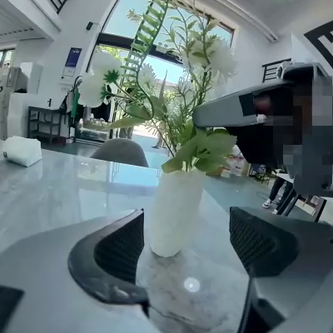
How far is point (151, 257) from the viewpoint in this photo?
0.781 feet

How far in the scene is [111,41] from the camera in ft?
6.992

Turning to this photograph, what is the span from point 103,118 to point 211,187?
2.704 meters

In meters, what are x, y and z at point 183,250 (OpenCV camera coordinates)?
(0.032, 0.189, 0.260)

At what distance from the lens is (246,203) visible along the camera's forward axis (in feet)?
6.478

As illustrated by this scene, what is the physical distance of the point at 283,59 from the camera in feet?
6.370

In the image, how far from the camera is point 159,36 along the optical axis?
2.278m

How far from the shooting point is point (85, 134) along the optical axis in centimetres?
311.6

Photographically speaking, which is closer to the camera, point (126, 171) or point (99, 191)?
point (99, 191)

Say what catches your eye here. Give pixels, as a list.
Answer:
- slim white vase (173, 210)

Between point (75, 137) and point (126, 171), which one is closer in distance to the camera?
point (126, 171)

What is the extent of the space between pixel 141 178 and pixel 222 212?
34.2cm

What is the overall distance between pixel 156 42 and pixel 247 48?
9.431 ft

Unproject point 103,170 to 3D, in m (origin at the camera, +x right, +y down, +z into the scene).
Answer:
(-0.267, 0.020, 0.523)

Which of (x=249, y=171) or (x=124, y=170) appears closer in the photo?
(x=124, y=170)

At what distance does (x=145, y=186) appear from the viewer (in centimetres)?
49.3

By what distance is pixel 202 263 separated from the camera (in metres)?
0.231

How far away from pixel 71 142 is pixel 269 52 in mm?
6728
